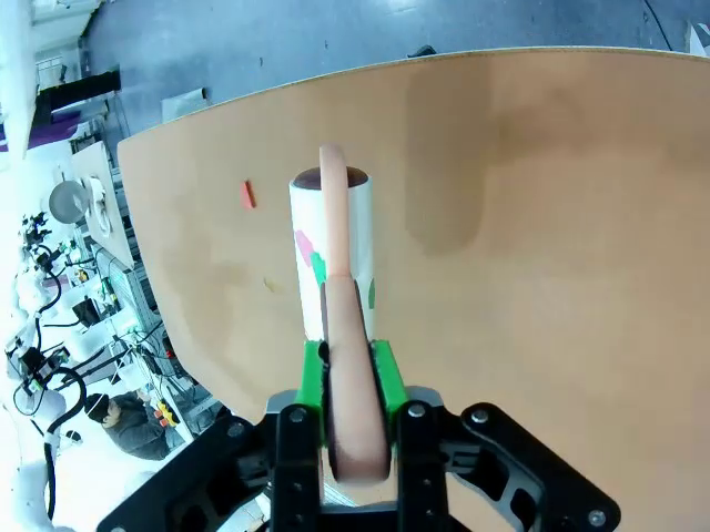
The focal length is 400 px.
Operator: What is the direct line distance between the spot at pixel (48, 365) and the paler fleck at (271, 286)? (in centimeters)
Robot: 67.0 cm.
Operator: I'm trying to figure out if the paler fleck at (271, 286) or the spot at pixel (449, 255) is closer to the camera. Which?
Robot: The spot at pixel (449, 255).
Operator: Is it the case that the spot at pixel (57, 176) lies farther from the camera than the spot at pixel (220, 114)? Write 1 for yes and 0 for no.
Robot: 1
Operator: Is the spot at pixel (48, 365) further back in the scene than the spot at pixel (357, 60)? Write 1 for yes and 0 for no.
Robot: 0
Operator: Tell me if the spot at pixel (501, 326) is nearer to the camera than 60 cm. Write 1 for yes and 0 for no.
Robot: 1
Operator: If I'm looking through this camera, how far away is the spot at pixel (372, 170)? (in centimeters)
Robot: 30.7 cm.
